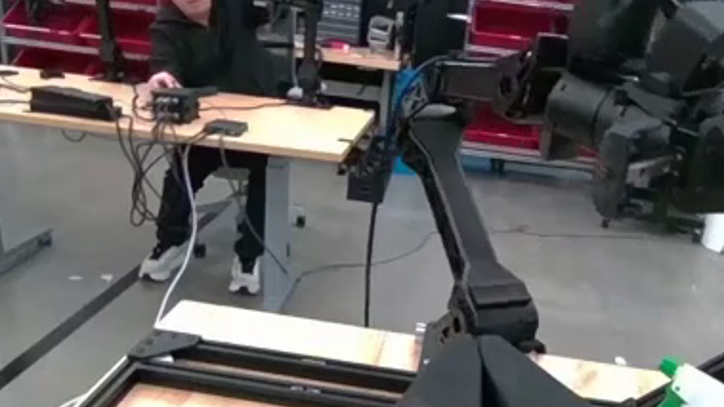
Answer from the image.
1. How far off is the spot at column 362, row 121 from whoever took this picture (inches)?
I'd estimate 93.5in.
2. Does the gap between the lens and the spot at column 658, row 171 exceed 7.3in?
yes
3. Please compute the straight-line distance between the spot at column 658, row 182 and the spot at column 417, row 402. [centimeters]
Estimated: 33.0cm.
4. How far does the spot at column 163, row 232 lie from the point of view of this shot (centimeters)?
Roughly 269.5cm.
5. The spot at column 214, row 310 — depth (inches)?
32.6in, roughly.
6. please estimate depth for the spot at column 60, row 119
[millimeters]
It's 2022mm away.
